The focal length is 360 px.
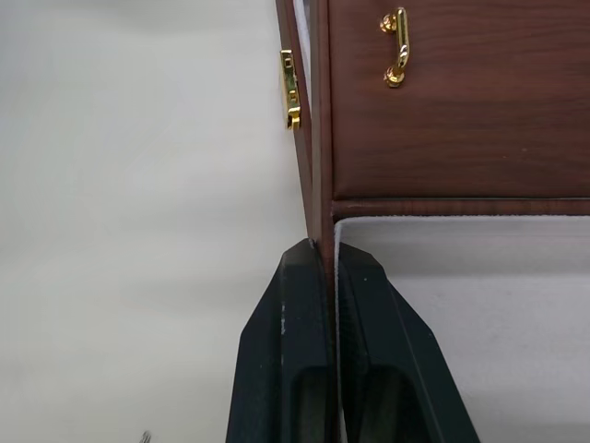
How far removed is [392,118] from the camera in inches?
3.26

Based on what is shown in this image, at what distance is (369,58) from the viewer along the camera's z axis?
0.08m

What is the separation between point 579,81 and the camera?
8.8 centimetres

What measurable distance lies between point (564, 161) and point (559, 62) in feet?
0.09

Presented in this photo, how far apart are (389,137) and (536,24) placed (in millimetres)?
50

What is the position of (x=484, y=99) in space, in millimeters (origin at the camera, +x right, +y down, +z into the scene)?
(46, -29, 86)

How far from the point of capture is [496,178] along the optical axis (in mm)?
83

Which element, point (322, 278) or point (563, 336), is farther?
point (563, 336)

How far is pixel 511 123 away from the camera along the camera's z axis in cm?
8.5

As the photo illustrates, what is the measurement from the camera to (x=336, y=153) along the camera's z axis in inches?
3.18

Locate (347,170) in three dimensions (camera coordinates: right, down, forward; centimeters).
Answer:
(1.2, -1.1, 8.0)

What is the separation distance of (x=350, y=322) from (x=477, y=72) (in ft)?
0.22

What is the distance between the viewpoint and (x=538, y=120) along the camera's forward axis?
0.282ft

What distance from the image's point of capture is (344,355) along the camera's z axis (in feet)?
0.22

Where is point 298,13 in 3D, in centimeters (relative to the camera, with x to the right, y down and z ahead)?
(0.2, -9.4, 16.3)

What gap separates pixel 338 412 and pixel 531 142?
0.07 metres

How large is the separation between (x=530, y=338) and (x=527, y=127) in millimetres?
59

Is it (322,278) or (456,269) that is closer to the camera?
(322,278)

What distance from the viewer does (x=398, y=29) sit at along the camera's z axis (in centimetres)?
8.1
